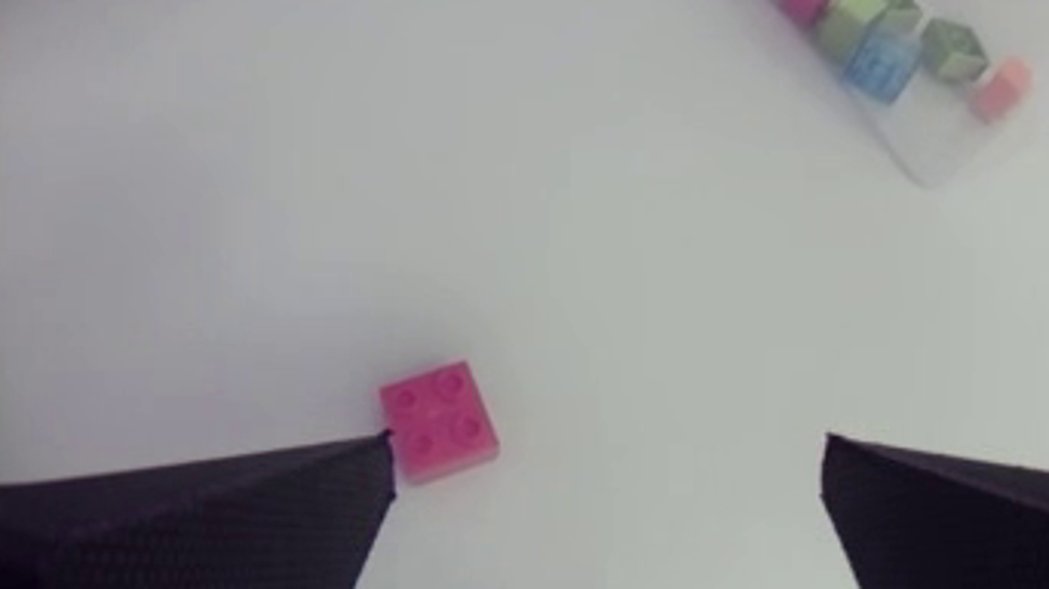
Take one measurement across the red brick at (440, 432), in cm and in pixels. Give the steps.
Physical size ≈ 3.4 cm
Opposite edges: (420, 372), (453, 471)
Size in pixels = √((453 - 420)² + (471 - 372)²) = 104 px
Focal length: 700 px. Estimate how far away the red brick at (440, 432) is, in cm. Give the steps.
Distance from the camera = focal length · physical size / size in pixels = 700 · 3.4 / 104 = 22.9 cm
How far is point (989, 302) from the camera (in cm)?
30.4
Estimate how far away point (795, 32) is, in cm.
36.4
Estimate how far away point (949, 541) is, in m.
0.076
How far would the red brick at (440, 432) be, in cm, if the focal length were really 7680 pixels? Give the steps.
Distance from the camera = focal length · physical size / size in pixels = 7680 · 3.4 / 104 = 251.1 cm
